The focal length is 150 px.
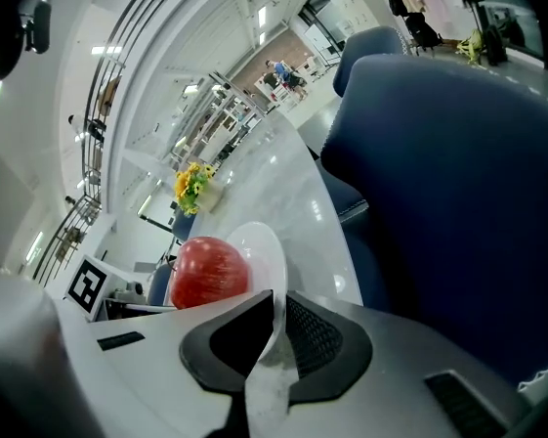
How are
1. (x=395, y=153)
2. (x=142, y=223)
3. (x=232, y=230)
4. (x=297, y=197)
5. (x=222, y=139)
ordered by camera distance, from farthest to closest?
(x=142, y=223) → (x=222, y=139) → (x=232, y=230) → (x=297, y=197) → (x=395, y=153)

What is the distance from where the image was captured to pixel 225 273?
0.425 feet

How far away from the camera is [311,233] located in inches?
6.44

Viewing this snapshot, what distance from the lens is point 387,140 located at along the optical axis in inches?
4.95

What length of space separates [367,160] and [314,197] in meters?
0.096

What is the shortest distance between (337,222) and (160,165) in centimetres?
352.0

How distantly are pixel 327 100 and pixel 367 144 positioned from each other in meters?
3.725

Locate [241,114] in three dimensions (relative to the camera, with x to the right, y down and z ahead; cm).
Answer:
(-57.1, -181.8, 225.0)

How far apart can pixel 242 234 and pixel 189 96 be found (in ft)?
15.671

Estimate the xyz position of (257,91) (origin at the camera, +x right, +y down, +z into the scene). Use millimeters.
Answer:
(-751, -5516, 5226)

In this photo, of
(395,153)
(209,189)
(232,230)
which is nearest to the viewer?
(395,153)

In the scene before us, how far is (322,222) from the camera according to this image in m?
0.159

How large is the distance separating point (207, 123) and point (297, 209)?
2.685 meters

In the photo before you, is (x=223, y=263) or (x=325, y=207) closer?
(x=223, y=263)

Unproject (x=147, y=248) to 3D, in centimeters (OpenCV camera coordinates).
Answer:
(-478.8, 110.5, 454.1)

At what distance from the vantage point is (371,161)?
0.171 meters

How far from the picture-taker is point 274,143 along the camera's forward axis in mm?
409

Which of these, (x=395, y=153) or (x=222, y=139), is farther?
(x=222, y=139)

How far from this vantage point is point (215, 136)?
228.6 cm

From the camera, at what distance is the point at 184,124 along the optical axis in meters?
2.345

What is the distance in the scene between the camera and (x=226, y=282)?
0.128m

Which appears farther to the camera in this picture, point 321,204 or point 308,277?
point 321,204

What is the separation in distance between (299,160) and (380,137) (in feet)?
0.474
